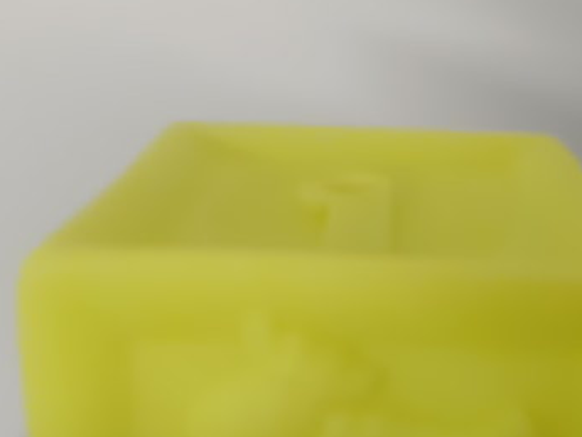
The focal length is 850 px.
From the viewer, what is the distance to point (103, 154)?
0.253 metres

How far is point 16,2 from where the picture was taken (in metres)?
0.241

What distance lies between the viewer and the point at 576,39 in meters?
0.232

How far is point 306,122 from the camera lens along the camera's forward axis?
0.245 m

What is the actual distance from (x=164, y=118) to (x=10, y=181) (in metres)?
0.050

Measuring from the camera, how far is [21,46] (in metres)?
0.245

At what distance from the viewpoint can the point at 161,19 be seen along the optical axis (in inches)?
9.43

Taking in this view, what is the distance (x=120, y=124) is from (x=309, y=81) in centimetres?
5.6

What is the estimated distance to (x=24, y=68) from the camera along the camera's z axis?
0.247 m

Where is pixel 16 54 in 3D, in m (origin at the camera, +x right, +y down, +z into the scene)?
(-0.077, -0.046, 0.246)

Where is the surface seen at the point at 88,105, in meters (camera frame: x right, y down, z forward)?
(-0.058, -0.032, 0.249)

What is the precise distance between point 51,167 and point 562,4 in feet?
0.503

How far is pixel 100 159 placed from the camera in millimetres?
254

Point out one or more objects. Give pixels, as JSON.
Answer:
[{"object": "yellow cube", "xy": [360, 399]}]
